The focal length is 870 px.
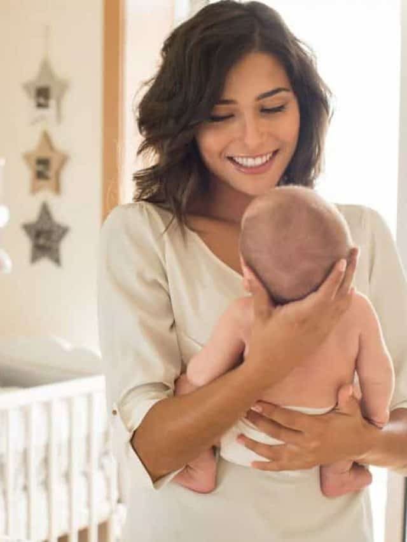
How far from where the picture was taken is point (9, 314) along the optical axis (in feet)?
12.0

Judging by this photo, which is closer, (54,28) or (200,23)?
(200,23)

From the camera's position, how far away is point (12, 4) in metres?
3.64

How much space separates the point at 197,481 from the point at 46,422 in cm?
164

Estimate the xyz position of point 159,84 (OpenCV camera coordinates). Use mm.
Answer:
(-65, -277, 1291)

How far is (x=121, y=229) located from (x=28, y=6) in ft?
8.71

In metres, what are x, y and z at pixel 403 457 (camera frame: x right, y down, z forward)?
(0.28, 0.26, 1.22)

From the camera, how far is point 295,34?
1.38 meters

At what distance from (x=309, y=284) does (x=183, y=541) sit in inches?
16.0

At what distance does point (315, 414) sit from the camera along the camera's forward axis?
1139 millimetres

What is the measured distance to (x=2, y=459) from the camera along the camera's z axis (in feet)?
8.68

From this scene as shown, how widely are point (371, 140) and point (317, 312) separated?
57.5 inches

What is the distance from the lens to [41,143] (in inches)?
142

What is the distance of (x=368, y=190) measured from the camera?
2438 millimetres

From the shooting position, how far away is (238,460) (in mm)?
1163

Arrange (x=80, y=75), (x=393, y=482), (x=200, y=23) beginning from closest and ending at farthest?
1. (x=200, y=23)
2. (x=393, y=482)
3. (x=80, y=75)

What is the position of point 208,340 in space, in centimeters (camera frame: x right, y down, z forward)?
(1, 10, 119)

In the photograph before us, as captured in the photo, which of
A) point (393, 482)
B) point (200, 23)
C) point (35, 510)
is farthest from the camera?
point (35, 510)

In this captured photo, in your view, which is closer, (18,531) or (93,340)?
(18,531)

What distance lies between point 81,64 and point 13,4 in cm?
45

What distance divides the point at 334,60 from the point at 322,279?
1.56m

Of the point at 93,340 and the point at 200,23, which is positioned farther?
the point at 93,340

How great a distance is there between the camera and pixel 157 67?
1.45m
